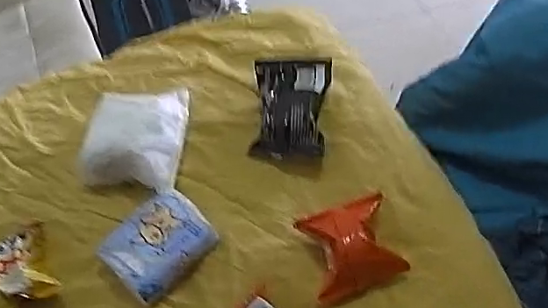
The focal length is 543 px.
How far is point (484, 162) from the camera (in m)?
0.648
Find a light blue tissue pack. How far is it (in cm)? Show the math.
Location: (157, 252)
Edges: (119, 281), (197, 208)
Size in pixels = sqrt((197 - 119)^2 + (281 - 208)^2) = 107 px
Actual size ≈ 9.4 cm
Distance = focal length * actual size / size in pixels = 543 * 9.4 / 107 = 47.7 cm
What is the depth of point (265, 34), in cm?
61.6
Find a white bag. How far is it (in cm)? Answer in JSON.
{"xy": [135, 138], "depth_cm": 48.6}
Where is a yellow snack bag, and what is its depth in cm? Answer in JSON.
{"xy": [19, 268], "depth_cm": 43.6}
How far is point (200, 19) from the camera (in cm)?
154.6
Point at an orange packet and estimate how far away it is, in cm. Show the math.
Location: (350, 256)
Edges: (336, 206), (366, 292)
Size in pixels = sqrt((366 - 336)^2 + (292 - 206)^2) = 91 px
Actual size ≈ 7.8 cm
Distance = focal length * actual size / size in pixels = 543 * 7.8 / 91 = 46.5 cm
